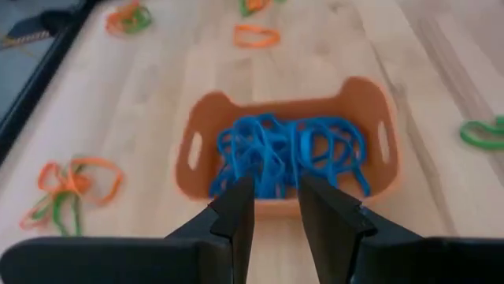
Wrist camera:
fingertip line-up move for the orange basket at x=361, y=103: right by 8 centimetres / up by 2 centimetres
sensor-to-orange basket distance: 20 centimetres
